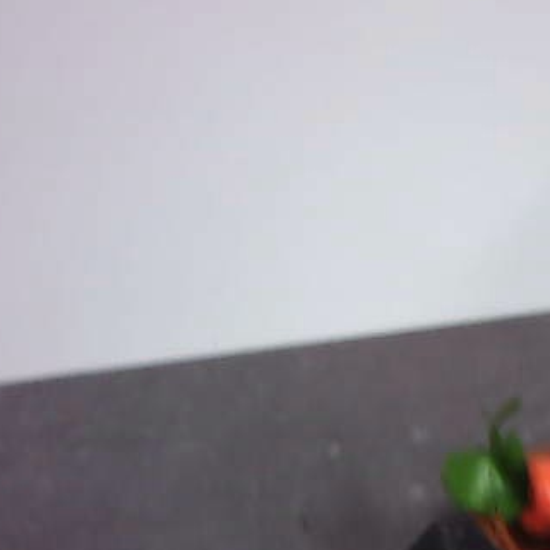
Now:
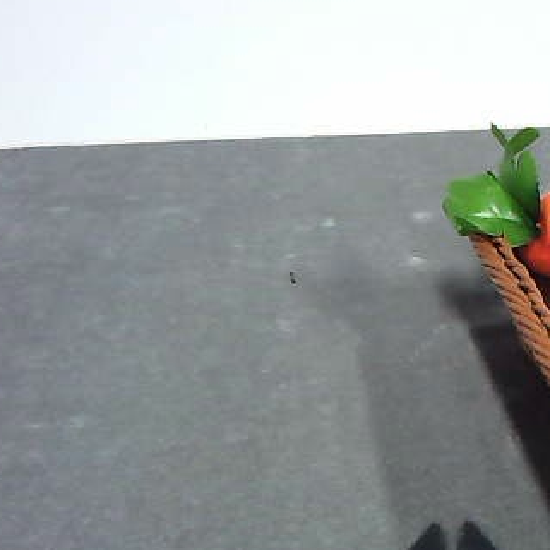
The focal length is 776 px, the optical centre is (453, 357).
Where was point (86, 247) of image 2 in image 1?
[111, 500]
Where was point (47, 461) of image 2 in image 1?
out of view
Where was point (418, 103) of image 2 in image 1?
[410, 305]
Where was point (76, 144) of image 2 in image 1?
[94, 370]
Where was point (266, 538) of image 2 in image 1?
out of view
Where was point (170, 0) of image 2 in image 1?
[180, 242]
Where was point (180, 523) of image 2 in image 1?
out of view
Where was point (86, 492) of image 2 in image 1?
out of view
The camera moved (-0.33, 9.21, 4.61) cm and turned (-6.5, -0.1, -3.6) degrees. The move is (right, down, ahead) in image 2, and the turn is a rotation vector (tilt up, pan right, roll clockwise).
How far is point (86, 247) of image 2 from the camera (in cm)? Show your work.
Match in image 1: (111, 500)
Lens distortion: small
Corrected for the turn = (111, 500) rotated by (6.5, 0.1, 3.6) degrees = (111, 389)
Disparity in y = 389 - 247 = 142 px
Pixels from centre = 389 - 357 = 32 px
Depth = (focal length * move down - pixels from centre * move ahead) / disparity = (776 * 9.21 - 32 * 4.61) / 142 = (7146.96 - 147.52) / 142 = 6999.44 / 142 = 49.3 cm
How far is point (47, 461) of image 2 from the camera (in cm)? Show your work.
Match in image 1: out of view, so can't triangulate
Depth ≈ 32.4 cm
